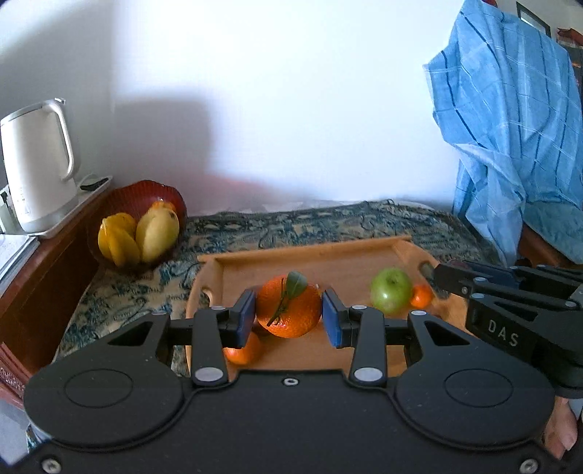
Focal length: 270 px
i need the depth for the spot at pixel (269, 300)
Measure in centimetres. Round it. It's 14cm away.
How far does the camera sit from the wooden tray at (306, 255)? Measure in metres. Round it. It's 0.45m away.
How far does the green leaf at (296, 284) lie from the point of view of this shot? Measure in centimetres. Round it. The green leaf at (296, 284) sits about 14cm away.
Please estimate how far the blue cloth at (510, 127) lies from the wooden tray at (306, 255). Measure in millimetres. My estimate is 603mm.
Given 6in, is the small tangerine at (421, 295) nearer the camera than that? No.
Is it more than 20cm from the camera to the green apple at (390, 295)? Yes.
